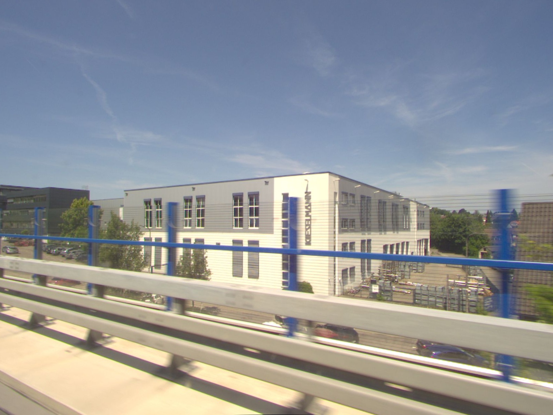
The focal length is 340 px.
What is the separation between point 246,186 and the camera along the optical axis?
5191 centimetres

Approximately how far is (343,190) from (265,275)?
16.3 m

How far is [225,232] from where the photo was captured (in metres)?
53.9

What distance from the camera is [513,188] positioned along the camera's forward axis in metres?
2.73

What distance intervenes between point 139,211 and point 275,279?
1316 inches

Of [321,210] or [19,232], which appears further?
[321,210]

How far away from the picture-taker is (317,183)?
45452 millimetres

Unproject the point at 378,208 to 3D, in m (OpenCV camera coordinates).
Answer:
(18.93, 0.14, 63.08)

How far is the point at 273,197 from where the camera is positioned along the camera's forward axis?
4911cm

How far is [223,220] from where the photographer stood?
178 ft

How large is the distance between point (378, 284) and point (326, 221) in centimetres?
1096

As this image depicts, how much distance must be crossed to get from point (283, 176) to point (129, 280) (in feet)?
89.8

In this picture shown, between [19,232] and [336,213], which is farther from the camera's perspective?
[336,213]

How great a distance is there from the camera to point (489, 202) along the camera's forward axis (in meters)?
2.80

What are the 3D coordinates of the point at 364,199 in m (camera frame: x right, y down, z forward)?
(14.68, -1.32, 56.39)

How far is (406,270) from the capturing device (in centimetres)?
6329

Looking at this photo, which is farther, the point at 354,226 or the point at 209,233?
the point at 209,233

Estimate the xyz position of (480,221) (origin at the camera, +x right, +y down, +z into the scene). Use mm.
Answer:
(1723, 115, 2860)

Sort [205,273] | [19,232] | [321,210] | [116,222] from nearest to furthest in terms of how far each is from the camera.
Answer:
[19,232], [116,222], [205,273], [321,210]

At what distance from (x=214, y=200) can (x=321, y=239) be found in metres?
20.0

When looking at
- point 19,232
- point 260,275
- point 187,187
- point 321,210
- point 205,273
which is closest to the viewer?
point 19,232

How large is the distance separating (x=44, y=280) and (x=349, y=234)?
48057mm

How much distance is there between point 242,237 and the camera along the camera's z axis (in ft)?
170
